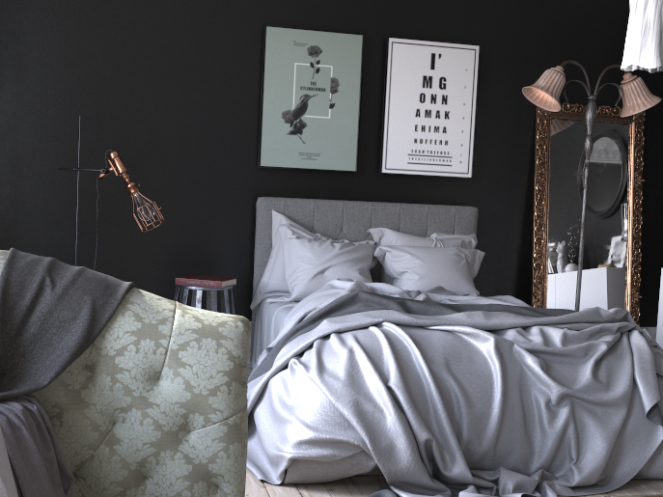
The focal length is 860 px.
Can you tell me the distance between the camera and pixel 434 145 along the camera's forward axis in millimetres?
6851

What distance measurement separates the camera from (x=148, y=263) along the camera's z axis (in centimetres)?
642

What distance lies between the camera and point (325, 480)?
389 cm

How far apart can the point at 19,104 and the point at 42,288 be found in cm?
417

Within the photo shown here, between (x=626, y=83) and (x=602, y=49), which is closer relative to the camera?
(x=626, y=83)

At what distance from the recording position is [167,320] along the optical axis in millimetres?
2511

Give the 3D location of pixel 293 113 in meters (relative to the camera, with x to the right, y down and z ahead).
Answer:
(-0.29, -1.03, 6.56)

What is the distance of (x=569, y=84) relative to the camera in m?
7.16

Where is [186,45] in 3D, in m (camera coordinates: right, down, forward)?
(-1.08, -1.51, 6.37)

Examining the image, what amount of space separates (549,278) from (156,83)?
3.50m

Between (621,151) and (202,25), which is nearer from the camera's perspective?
(202,25)

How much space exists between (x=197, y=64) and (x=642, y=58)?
3.93 m

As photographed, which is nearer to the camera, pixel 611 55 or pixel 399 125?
pixel 399 125

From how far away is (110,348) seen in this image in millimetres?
2404

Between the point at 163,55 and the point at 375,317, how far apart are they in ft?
9.79

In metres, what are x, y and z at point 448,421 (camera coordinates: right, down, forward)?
(0.53, 0.79, 3.90)

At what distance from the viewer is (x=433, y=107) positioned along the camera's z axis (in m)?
6.83

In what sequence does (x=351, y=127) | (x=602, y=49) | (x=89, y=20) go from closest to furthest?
(x=89, y=20)
(x=351, y=127)
(x=602, y=49)

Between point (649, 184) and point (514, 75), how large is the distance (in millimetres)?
1543

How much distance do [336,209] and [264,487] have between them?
3.07 meters

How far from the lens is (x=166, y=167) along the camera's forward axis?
640 centimetres

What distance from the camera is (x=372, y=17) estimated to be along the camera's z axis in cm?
670

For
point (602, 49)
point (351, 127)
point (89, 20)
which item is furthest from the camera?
point (602, 49)
